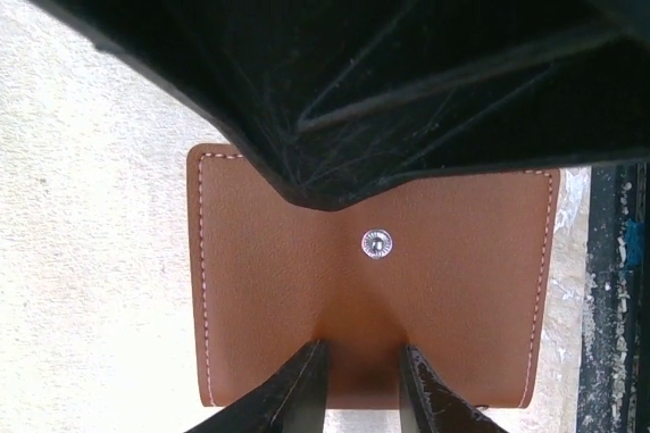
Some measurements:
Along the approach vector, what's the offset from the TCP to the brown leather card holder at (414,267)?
~0.018 metres
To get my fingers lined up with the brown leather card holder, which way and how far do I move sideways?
right by 0.016 metres
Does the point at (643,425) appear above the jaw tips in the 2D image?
no
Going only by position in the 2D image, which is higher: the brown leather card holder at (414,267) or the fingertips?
the brown leather card holder at (414,267)
